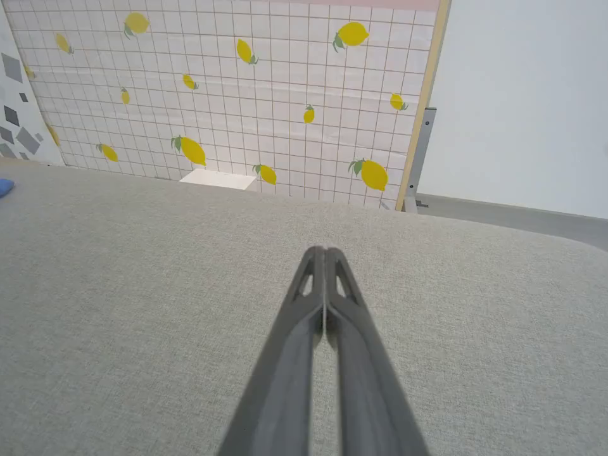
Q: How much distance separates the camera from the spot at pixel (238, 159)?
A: 1021 mm
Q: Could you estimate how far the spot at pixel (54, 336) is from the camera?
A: 256 mm
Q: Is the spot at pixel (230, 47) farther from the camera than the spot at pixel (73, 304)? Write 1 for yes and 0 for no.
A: 1
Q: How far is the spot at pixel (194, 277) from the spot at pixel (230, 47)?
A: 752 mm
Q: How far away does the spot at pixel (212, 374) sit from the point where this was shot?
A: 234 mm
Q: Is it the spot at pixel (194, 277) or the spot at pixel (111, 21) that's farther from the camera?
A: the spot at pixel (111, 21)
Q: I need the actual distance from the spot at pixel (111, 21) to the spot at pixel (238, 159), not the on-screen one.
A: 514 mm
